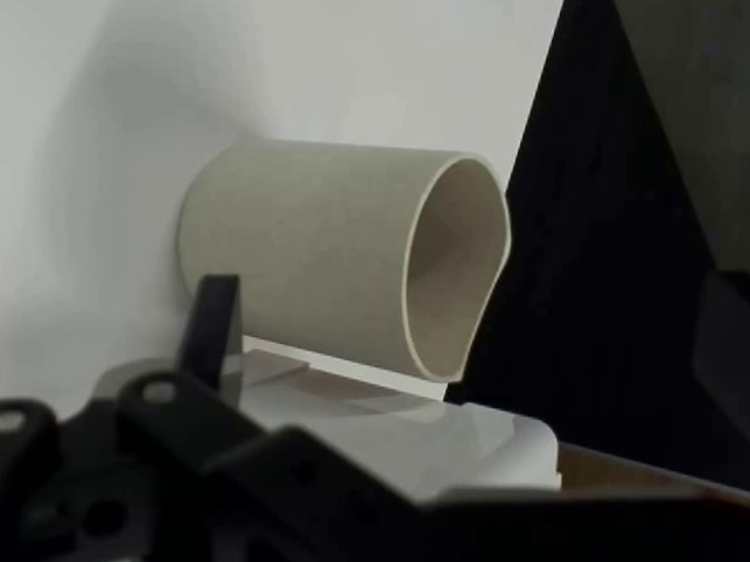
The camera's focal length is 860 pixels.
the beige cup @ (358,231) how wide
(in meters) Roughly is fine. approx. 0.07 metres
